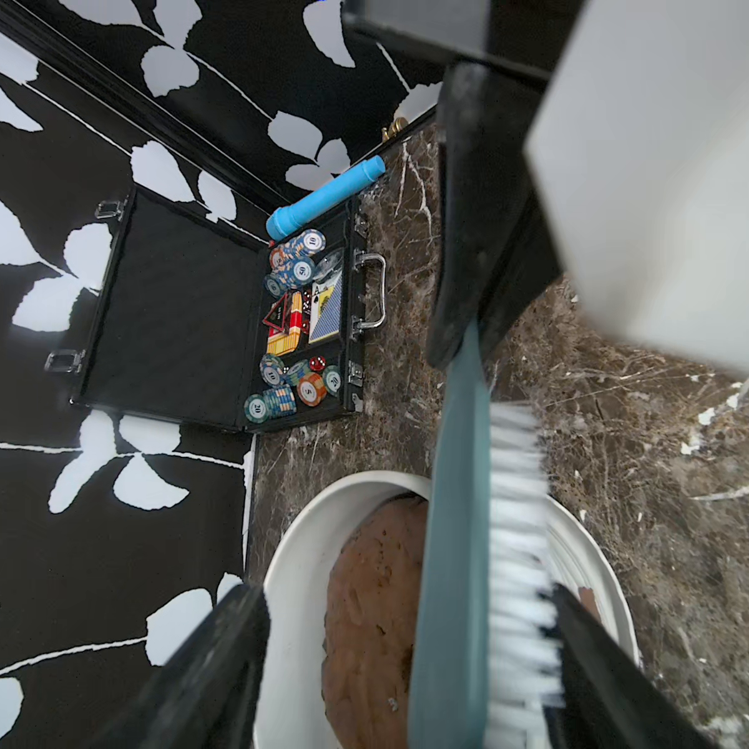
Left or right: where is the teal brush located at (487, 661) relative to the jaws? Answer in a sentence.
To grasp the teal brush located at (487, 661), the jaws have to slide right.
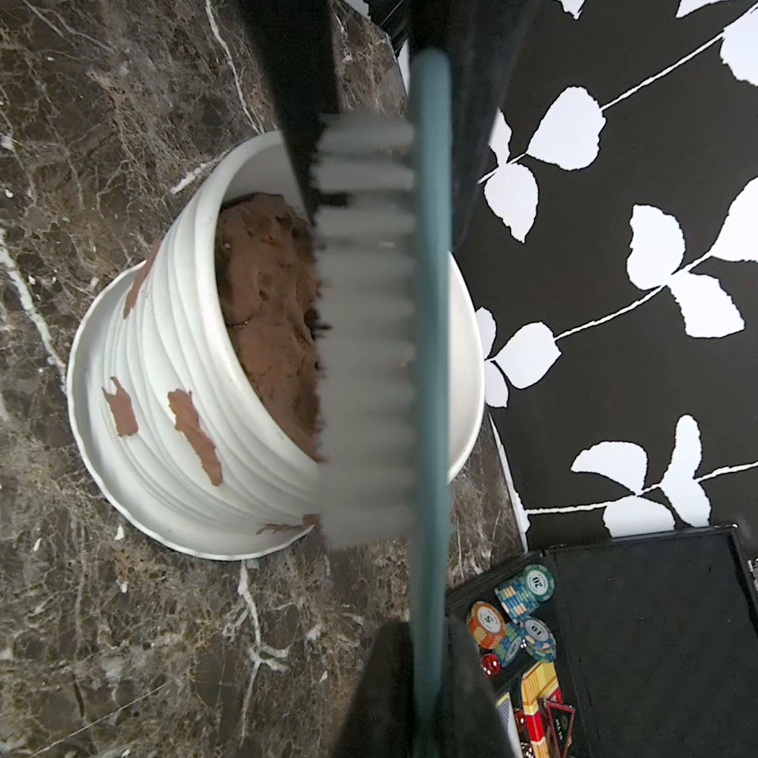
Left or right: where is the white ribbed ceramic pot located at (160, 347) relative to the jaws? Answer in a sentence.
To grasp the white ribbed ceramic pot located at (160, 347), the jaws have to slide left.
